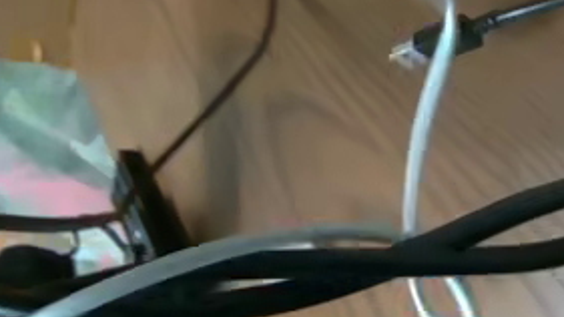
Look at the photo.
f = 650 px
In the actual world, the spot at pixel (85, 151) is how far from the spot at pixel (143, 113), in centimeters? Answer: 47 centimeters.
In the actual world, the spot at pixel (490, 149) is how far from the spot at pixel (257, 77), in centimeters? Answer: 21 centimeters.
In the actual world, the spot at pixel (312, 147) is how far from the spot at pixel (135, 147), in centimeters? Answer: 35 centimeters.
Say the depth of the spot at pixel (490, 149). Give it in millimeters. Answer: 258 millimeters.
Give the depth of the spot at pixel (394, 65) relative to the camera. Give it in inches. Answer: 12 inches.
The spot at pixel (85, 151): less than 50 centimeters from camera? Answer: No.
